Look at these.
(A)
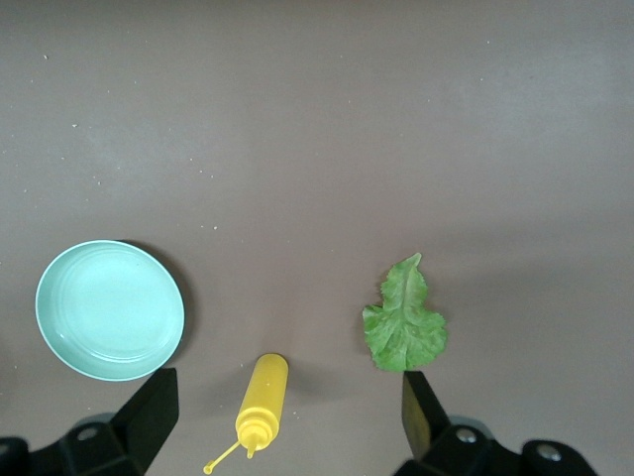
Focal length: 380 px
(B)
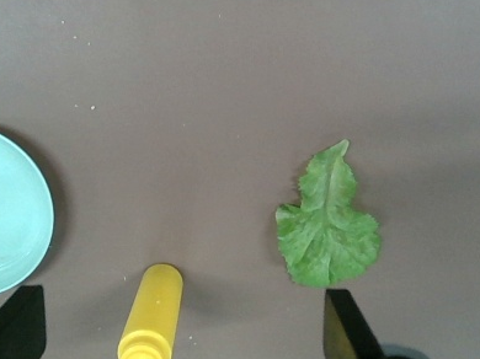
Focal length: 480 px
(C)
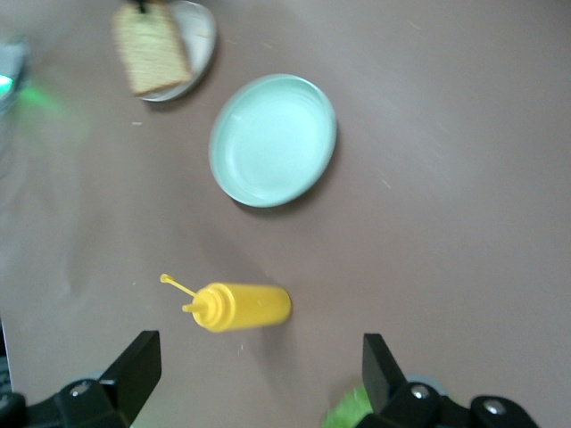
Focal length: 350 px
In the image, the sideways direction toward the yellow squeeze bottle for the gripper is left.
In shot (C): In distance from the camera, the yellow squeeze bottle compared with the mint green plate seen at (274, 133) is closer.
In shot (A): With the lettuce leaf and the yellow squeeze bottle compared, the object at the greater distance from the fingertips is the lettuce leaf.
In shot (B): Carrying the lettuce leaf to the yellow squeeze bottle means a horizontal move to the left in the frame.
